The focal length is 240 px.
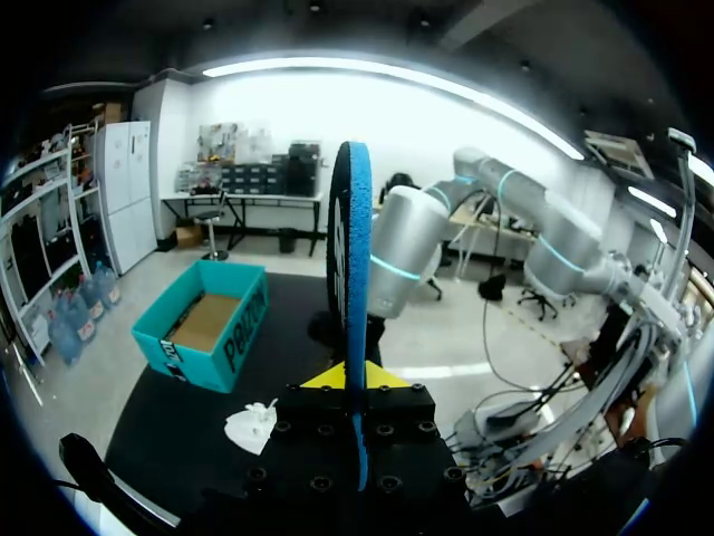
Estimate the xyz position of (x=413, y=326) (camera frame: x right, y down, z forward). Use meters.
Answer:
(0.489, 0.463, 2.013)

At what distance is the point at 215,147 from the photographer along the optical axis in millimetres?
2565

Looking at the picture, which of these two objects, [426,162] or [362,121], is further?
[426,162]

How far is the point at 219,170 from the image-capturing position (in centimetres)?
267.3

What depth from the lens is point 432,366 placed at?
5.317 feet

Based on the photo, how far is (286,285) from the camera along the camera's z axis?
0.945m

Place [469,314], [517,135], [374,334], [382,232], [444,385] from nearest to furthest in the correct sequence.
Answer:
[382,232] < [374,334] < [444,385] < [469,314] < [517,135]

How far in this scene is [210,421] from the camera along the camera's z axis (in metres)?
0.392

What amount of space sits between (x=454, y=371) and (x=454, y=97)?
340.7 centimetres

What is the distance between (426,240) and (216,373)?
0.505 m

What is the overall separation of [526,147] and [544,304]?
2.451 metres

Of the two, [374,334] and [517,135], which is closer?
[374,334]

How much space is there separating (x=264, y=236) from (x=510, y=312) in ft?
11.616

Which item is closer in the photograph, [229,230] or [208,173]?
[208,173]

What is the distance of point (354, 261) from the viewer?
75mm

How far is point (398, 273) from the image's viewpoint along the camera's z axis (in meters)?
0.321

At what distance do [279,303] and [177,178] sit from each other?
3327mm

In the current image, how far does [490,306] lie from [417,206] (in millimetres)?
2657

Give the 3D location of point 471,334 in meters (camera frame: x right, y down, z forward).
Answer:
(1.072, 0.569, 2.000)

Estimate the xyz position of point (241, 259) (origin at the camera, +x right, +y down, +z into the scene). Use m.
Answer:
(-1.428, -0.179, 2.639)

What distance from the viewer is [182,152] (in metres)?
2.516

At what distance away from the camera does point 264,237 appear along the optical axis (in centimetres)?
333.0

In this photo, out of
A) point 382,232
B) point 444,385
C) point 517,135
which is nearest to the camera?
point 382,232
